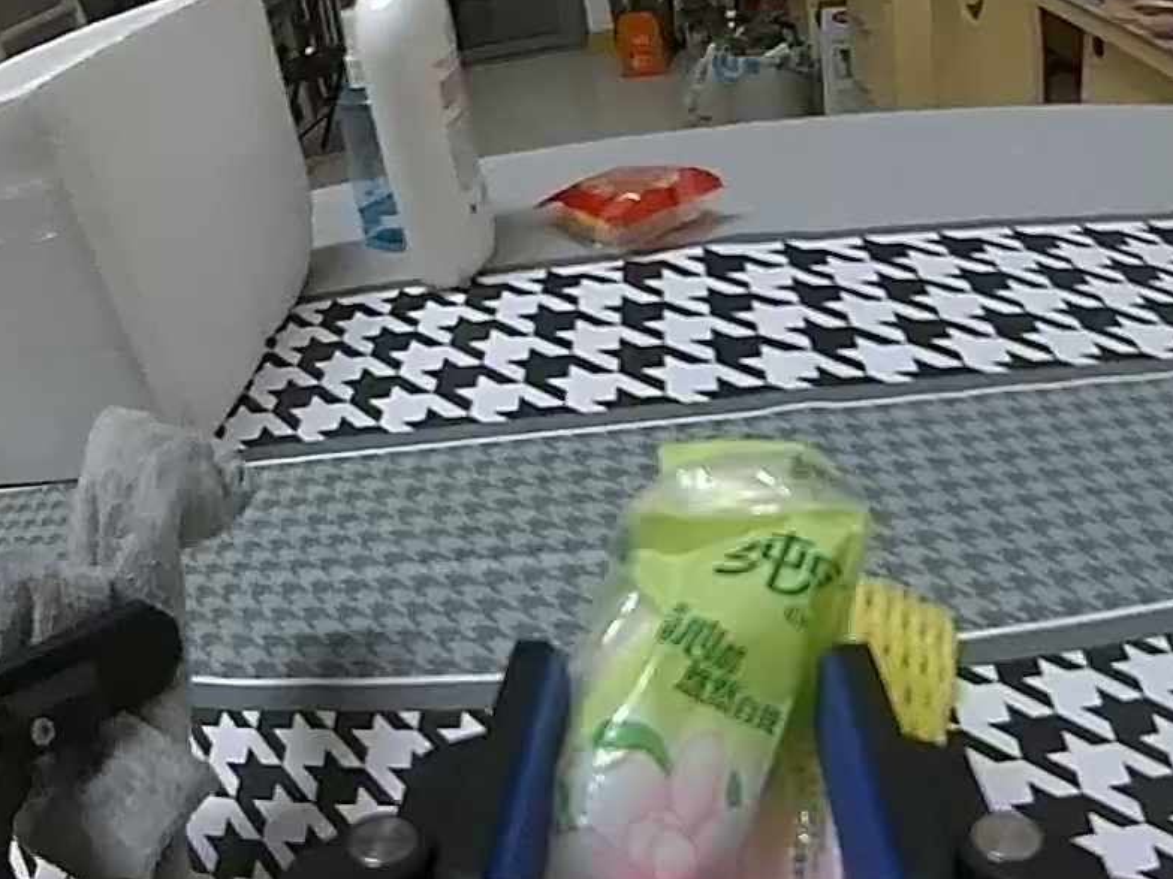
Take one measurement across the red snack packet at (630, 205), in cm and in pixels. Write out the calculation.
Actual span ≈ 7.6 cm
Edge pixels: (564, 228), (717, 177)
Span in pixels = √((717 - 564)² + (228 - 177)²) = 161 px
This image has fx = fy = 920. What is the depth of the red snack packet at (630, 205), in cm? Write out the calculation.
Depth = focal length × actual span / span in pixels = 920 × 7.6 / 161 = 43.4 cm
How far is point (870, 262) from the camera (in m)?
0.39
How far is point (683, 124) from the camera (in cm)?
277.2
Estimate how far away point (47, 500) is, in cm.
31.7
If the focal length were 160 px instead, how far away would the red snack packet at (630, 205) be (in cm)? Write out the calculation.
Depth = focal length × actual span / span in pixels = 160 × 7.6 / 161 = 7.6 cm
